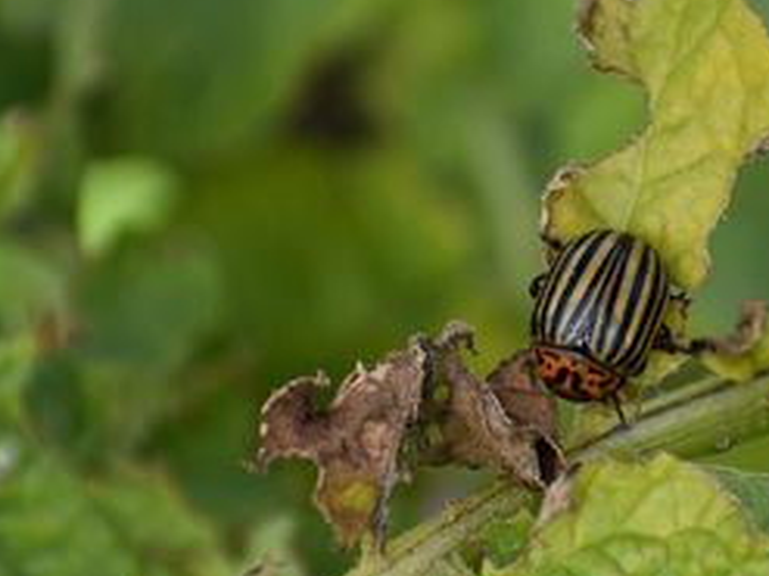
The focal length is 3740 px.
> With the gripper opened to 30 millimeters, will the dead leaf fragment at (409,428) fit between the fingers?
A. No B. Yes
B.
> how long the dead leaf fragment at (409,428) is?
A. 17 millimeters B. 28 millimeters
A.
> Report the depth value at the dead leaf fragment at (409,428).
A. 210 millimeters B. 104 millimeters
A.
